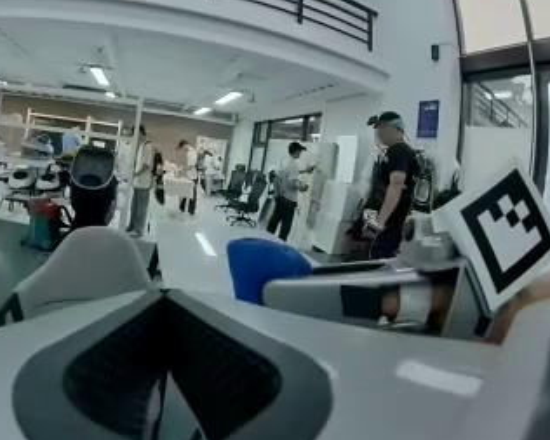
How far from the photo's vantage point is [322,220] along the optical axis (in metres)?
4.082

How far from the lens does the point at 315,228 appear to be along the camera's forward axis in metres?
4.209

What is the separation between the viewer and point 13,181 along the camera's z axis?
6.032 ft

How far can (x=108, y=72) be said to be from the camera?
11.650ft

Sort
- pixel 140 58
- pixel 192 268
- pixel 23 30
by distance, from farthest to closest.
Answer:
1. pixel 140 58
2. pixel 23 30
3. pixel 192 268

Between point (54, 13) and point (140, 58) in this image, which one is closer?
point (54, 13)

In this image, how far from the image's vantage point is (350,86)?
366.3 centimetres

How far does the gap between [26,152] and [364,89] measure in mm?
4550

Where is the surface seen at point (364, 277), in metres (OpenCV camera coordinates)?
(0.057, 0.036, 0.177)

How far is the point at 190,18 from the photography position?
7.053ft

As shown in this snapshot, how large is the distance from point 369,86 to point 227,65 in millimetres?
2132

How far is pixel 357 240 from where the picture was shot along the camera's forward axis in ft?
12.938

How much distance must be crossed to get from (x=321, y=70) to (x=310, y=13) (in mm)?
929

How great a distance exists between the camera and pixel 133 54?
3146 mm

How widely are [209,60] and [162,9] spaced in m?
1.562

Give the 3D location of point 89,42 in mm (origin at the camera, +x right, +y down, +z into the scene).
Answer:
(-2502, -2587, 2583)

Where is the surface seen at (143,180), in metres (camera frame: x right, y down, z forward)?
(-1.708, -0.506, 3.158)

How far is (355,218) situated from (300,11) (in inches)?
111.83

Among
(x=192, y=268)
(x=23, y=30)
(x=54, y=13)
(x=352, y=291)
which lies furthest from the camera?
(x=23, y=30)

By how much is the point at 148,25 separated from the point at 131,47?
54.06 inches

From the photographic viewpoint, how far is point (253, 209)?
17.768 feet

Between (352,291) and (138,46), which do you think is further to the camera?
(138,46)

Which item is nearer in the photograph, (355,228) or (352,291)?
(352,291)
